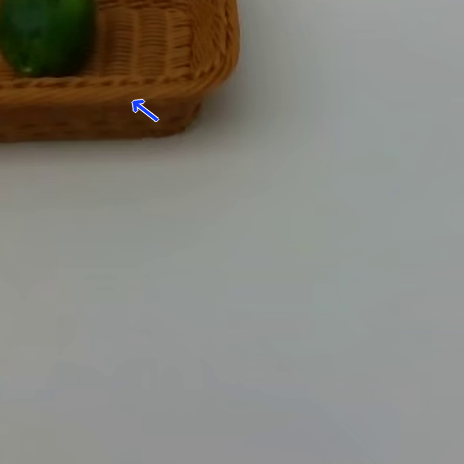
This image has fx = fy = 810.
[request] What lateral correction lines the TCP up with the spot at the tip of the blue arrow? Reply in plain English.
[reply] The off-center distance of the spot at the tip of the blue arrow from the gripper centerline is 2.3 in left.
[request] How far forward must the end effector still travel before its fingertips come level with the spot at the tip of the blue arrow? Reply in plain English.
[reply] Moving straight along its axis, the tool tip reaches the level of the spot at the tip of the blue arrow after 14.8 in.
